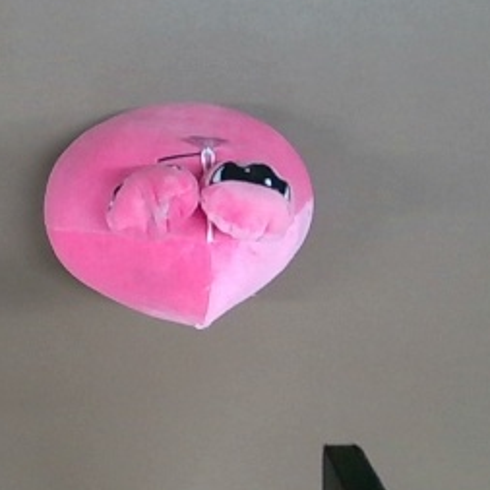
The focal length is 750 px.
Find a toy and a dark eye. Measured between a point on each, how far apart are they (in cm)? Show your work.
Toy: pixel (179, 204), depth ~ 43.4 cm
Dark eye: pixel (260, 175), depth ~ 43.8 cm
Offset in the image plane ~ 5.0 cm
Depth offset = 43.8 - 43.4 = 0.4 cm
Total distance = sqrt(offset in the image plane**2 + depth offset**2) = sqrt(5.0**2 + 0.4**2) = 5.0 cm
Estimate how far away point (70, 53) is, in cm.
58.8
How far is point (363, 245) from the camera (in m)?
0.617
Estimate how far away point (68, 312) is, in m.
0.629
